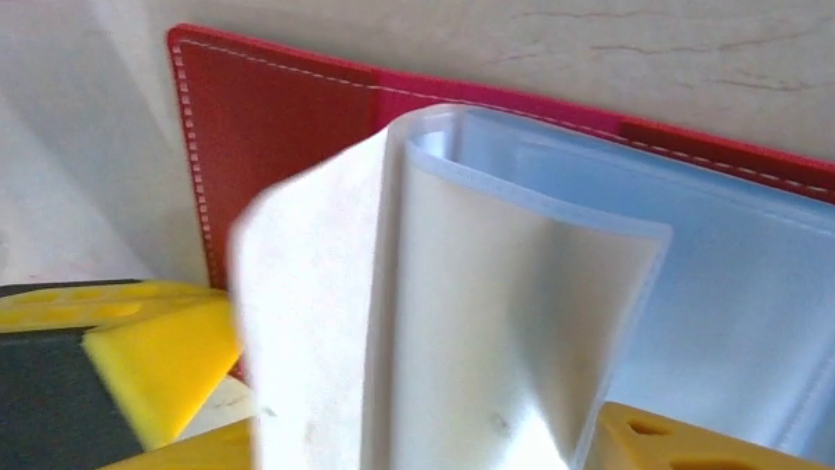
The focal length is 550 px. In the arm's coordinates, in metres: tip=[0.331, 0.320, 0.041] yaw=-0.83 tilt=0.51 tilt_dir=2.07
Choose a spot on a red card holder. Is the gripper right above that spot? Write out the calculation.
Red card holder: at (269, 108)
Spot straight below the gripper: (455, 421)
Error right in the picture ≈ -0.057 m
Error up in the picture ≈ 0.050 m
Picture right, in the arm's axes = (cos(yaw), sin(yaw)) = (cos(-0.83), sin(-0.83)) = (0.675, -0.738)
Picture up, in the arm's axes = (-sin(yaw), cos(yaw)) = (0.738, 0.675)
Move = error right × picture right + error up × picture up = -0.057 × (0.675, -0.738) + 0.050 × (0.738, 0.675) = (-0.002, 0.076) m
Goal = tip + move = (0.331, 0.320) + (-0.002, 0.076) = (0.329, 0.396) m
Distance to move = √((-0.002)² + 0.076²) = 0.076 m
Lined up (within 0.02 m)? 0.076 ≥ 0.02, so no
